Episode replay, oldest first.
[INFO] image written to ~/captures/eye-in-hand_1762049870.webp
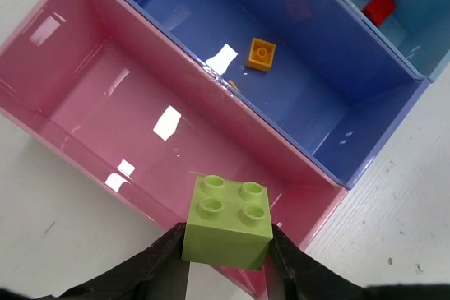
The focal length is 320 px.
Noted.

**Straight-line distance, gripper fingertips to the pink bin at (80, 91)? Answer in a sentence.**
Measured from the fingertips, the pink bin at (80, 91) is 13.8 cm away.

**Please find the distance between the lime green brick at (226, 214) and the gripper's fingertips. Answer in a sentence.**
From the end effector fingertips to the lime green brick at (226, 214) it is 2.8 cm.

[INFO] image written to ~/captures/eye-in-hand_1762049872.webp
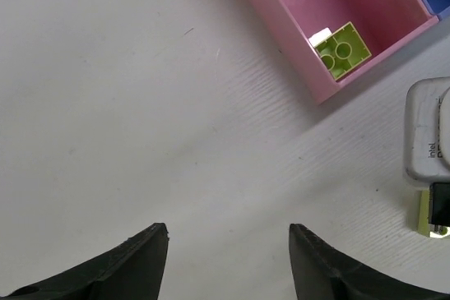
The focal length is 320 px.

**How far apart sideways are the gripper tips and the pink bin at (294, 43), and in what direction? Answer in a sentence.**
The lateral move that lines the hand up with the pink bin at (294, 43) is 4.7 cm right.

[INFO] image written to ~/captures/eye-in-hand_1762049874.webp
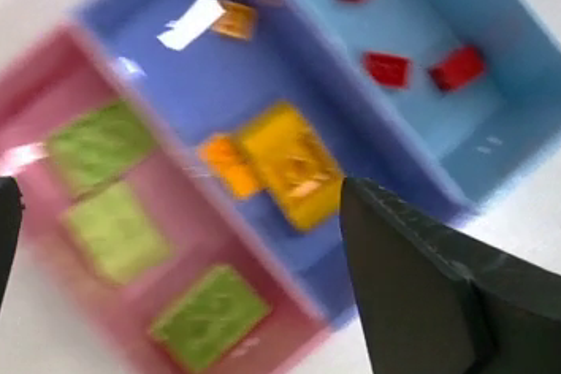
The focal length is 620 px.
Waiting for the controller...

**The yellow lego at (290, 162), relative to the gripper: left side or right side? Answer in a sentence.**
In this image, the yellow lego at (290, 162) sits on the gripper's right.

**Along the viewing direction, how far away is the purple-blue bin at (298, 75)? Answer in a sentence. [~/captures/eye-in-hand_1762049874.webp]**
The purple-blue bin at (298, 75) has a depth from the camera of 31.9 cm.

